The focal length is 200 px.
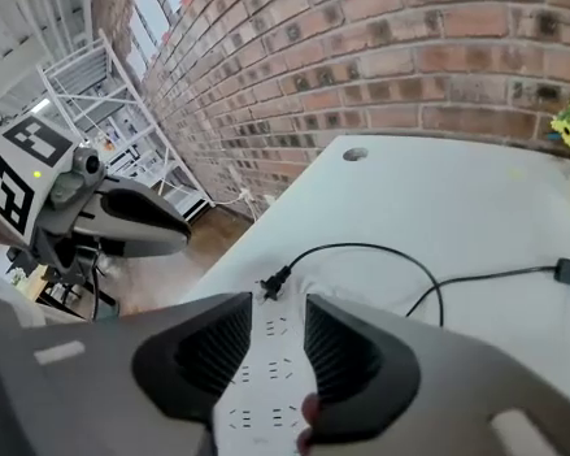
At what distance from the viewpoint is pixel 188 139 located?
1.207m

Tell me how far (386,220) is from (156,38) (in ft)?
3.964

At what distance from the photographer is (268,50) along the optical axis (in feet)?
1.294

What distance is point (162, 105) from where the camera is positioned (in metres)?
1.076

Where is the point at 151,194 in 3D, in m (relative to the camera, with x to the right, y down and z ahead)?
(-0.148, -0.033, 0.188)

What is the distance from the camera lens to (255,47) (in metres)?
0.405

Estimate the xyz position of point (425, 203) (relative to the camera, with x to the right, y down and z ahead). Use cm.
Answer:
(20.9, -3.1, 25.4)

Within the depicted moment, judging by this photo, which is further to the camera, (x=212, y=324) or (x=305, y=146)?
(x=305, y=146)

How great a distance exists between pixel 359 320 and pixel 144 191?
226mm

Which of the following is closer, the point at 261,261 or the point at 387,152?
the point at 261,261

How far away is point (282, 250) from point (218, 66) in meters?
0.690

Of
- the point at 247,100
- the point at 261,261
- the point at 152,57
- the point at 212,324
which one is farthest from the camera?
the point at 152,57

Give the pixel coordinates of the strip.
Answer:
(257, 389)

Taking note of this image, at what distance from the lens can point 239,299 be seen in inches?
4.15

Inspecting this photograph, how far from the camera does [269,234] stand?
0.338 metres

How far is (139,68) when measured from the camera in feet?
2.855

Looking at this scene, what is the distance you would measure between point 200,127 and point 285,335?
1.142 meters

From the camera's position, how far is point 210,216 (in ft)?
6.353
